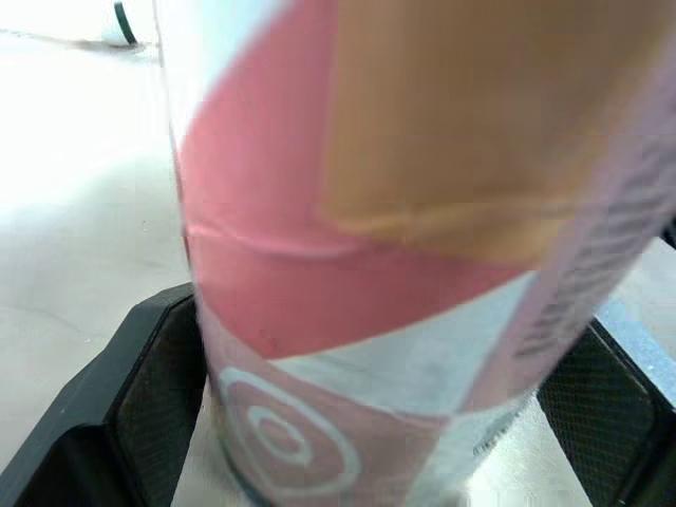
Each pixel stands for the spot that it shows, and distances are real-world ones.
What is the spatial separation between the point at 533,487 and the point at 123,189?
15.8cm

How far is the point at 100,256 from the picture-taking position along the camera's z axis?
12.7 cm

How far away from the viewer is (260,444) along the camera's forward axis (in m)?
0.07

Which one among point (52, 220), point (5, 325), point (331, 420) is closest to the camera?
point (331, 420)

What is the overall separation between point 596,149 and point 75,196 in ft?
0.53

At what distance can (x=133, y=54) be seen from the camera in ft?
0.89

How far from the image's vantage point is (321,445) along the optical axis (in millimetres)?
63

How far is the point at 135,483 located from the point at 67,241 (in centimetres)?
9.7

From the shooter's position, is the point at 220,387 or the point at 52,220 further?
the point at 52,220

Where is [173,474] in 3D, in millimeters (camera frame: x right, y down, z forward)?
(-27, 36, 67)

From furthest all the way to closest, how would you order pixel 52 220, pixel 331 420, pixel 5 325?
pixel 52 220
pixel 5 325
pixel 331 420

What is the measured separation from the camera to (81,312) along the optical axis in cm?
11.0

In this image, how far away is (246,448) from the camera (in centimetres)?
7.0

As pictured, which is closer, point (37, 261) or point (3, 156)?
point (37, 261)

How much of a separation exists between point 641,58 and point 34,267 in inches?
6.27

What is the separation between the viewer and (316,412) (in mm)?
62

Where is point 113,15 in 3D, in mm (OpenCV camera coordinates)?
(-142, -150, 258)

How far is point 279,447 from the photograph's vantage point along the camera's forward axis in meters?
0.07

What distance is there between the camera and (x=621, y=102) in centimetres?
8.4

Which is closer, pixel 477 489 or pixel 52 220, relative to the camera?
pixel 477 489

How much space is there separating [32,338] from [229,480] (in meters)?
0.07

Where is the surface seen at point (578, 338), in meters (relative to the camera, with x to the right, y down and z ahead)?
(0.041, 0.015, 0.071)
